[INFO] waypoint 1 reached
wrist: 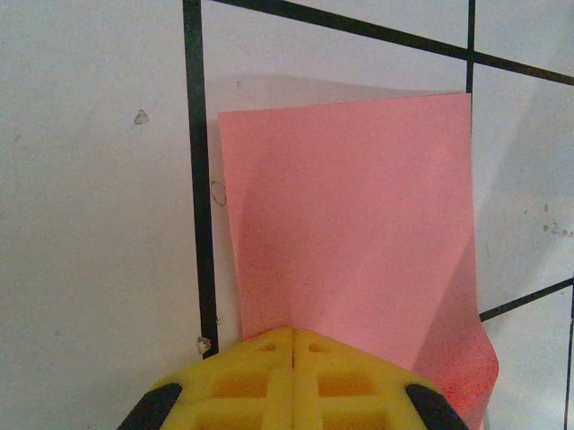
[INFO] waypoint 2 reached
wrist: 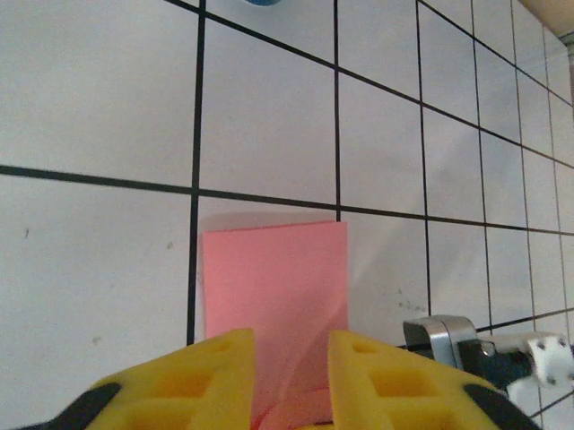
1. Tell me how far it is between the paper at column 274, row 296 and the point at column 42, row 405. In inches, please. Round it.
Roughly 4 in.
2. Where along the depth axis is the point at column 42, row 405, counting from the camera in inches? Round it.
5 in from the camera.
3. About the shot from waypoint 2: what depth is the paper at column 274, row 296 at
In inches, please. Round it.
Approximately 8 in.
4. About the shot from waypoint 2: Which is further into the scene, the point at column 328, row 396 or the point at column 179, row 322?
The point at column 328, row 396, I'd say.
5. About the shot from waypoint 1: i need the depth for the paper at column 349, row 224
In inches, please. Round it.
It's about 4 in away.
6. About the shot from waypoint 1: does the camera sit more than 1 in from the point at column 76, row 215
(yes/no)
Yes
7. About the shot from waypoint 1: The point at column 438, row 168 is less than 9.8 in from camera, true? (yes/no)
Yes
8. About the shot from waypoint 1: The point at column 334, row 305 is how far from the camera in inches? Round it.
4 in, roughly.
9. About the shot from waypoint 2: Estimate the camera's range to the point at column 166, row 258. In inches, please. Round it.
Roughly 7 in.
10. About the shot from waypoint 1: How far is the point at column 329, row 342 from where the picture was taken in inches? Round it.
The camera is 3 in from the point at column 329, row 342.
